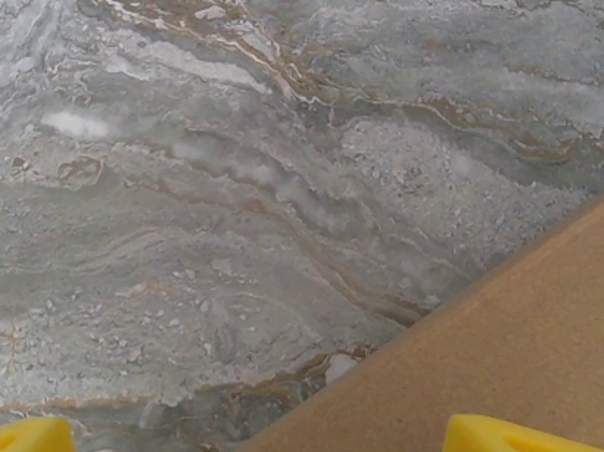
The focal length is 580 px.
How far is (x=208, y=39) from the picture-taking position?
1.019 feet

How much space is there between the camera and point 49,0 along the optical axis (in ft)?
0.99

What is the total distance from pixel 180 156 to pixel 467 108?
15.9cm

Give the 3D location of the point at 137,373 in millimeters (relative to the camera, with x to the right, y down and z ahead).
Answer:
(-74, 66, 252)

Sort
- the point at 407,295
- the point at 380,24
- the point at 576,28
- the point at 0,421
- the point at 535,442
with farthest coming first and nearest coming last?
the point at 576,28 → the point at 380,24 → the point at 407,295 → the point at 0,421 → the point at 535,442

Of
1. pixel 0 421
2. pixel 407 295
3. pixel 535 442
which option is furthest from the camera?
pixel 407 295

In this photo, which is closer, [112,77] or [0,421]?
[0,421]

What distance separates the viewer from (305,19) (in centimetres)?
32.5

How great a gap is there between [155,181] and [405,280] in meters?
0.13

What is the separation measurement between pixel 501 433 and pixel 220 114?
0.24 metres

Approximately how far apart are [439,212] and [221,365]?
134mm

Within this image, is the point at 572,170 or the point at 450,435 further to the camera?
the point at 572,170

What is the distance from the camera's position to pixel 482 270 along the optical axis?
0.30 meters

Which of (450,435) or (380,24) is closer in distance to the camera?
(450,435)

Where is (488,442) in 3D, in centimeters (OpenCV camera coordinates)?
(2.6, 3.0, 8.2)

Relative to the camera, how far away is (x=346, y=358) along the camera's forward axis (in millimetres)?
271

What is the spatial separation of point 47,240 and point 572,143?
28.0 centimetres

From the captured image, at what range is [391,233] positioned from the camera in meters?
0.29

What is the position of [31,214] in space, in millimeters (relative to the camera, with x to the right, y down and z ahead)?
(-129, -6, 265)

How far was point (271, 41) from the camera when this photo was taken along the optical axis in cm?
31.7

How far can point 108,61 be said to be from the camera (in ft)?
0.97

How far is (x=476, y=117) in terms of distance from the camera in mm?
324

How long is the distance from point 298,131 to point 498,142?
0.11 m
